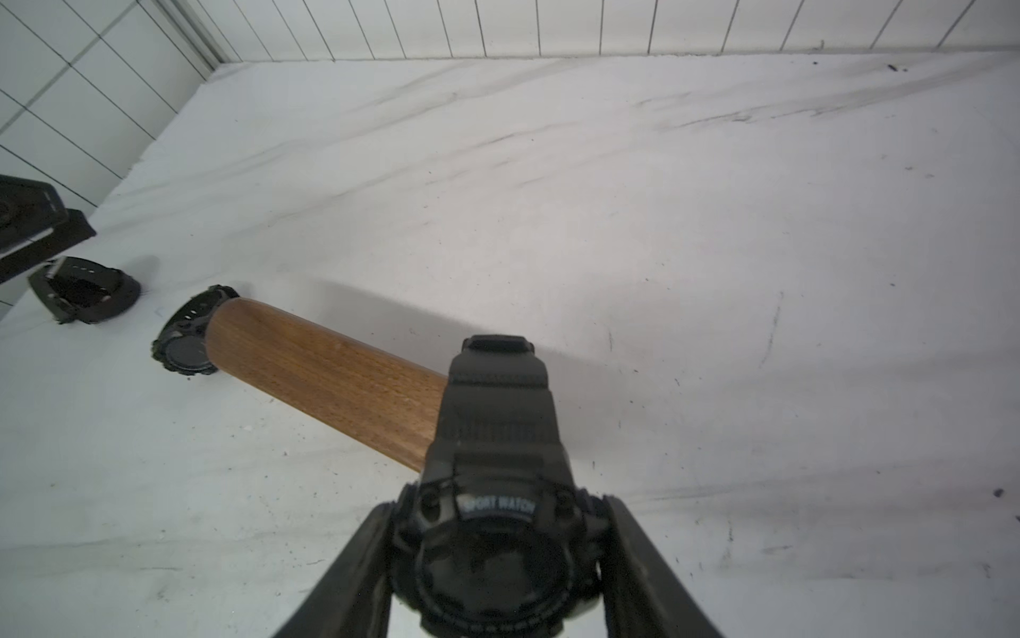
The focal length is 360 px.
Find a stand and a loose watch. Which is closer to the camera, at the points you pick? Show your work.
Stand: pixel (325, 380), depth ~ 21.2 cm
Loose watch: pixel (185, 344), depth ~ 30.9 cm
Depths: 21.2 < 30.9
Closer: stand
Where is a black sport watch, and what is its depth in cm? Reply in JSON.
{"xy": [485, 557], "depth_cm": 7.2}
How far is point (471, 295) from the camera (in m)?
0.31
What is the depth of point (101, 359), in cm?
37.3
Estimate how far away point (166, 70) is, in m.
0.59
